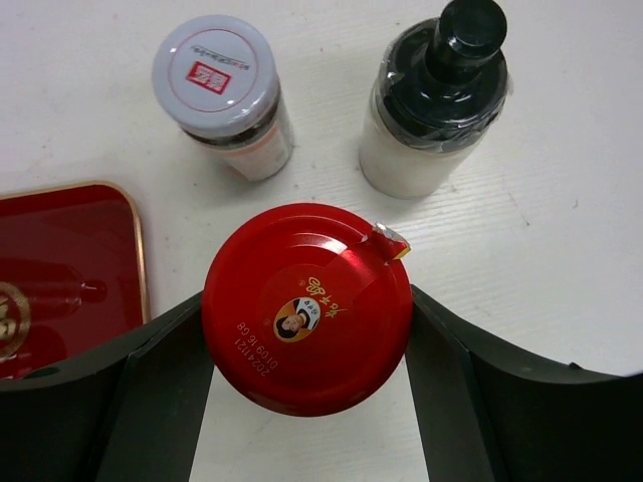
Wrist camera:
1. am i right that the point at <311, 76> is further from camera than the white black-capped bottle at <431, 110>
Yes.
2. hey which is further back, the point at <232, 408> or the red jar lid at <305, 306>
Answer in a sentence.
Checking the point at <232, 408> against the red jar lid at <305, 306>, the farther from the camera turns out to be the point at <232, 408>.
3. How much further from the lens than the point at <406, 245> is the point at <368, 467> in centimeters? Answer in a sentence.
The front-to-back separation from the point at <406, 245> back to the point at <368, 467> is 13.7cm.
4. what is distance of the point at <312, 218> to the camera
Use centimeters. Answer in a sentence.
The range from the camera to the point at <312, 218> is 12.3cm.
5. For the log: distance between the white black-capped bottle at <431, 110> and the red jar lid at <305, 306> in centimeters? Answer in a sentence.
Taking depth into account, the white black-capped bottle at <431, 110> and the red jar lid at <305, 306> are 10.6cm apart.
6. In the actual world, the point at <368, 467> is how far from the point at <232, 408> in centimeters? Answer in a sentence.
The real-world distance between the point at <368, 467> and the point at <232, 408> is approximately 9.7cm.
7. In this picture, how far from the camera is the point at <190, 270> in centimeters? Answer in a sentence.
From the viewpoint of this photo, the point at <190, 270> is 27.6cm away.
